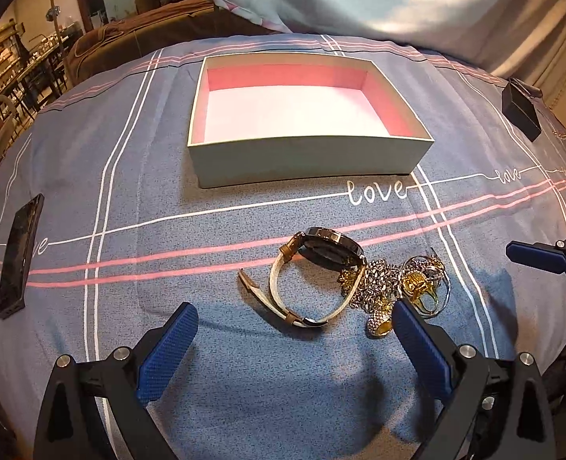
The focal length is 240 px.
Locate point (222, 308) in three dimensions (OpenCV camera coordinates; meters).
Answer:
(-0.040, 0.052, 0.151)

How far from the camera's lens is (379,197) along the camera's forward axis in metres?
0.199

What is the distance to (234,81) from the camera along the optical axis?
244mm

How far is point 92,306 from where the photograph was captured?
0.142 m

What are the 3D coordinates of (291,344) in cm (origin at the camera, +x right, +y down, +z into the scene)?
(0.5, 7.2, 14.1)

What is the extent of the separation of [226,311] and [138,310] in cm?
6.8

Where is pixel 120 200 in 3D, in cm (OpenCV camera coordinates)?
(-15.1, -2.7, 18.8)

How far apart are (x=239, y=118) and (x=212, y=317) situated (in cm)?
19.2

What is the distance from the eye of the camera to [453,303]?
15.4 centimetres

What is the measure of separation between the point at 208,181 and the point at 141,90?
23.8cm

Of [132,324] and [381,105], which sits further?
[381,105]

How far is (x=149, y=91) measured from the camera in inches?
10.47

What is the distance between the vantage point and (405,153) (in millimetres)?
186

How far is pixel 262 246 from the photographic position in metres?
0.172

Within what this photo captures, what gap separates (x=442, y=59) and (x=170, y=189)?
0.608 m

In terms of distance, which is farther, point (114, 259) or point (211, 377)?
point (114, 259)

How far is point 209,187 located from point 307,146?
85 millimetres

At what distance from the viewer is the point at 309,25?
0.402 m

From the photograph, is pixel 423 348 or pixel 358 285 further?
pixel 358 285

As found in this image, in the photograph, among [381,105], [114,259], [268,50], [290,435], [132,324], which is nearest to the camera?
[290,435]

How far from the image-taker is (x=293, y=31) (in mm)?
442

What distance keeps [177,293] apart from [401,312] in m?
0.140

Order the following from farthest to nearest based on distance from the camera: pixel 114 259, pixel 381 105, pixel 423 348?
pixel 381 105 → pixel 114 259 → pixel 423 348
